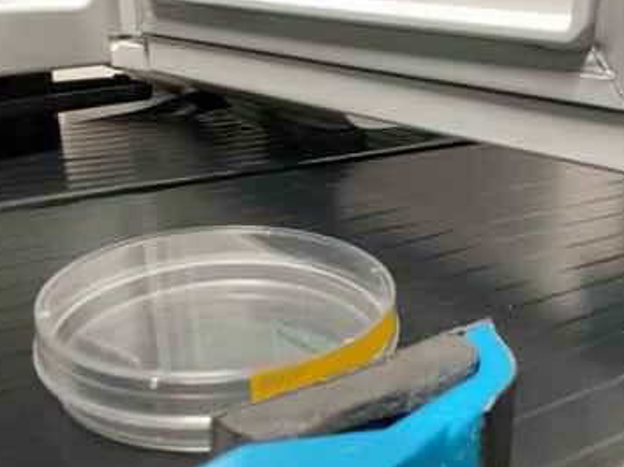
**Question:** Depth estimate for the yellow strip located at (326, 358), please.
**Answer:** The range from the camera to the yellow strip located at (326, 358) is 0.175 m.

**Question:** How far does the surface at (113, 406) sit from the surface at (90, 228)?
**Answer:** The straight-line distance between the surface at (90, 228) and the surface at (113, 406) is 0.160 m.

**Question:** For this image, is the surface at (99, 450) less than 0.1 m away from the camera?
**Answer:** no

**Question:** How far from the camera would you say the surface at (90, 228) is?
**Answer:** Along the camera's viewing axis, the surface at (90, 228) is 0.320 m out.

**Question:** Tell me which of the surface at (385, 333) and the surface at (418, 274) sits nearer to the lens.
**Answer:** Looking at the surface at (385, 333) and the surface at (418, 274), the camera sits closer to the surface at (385, 333).

**Question:** Please report the distance between the lens and the surface at (496, 305).
**Answer:** The z-distance from the camera to the surface at (496, 305) is 0.245 m.

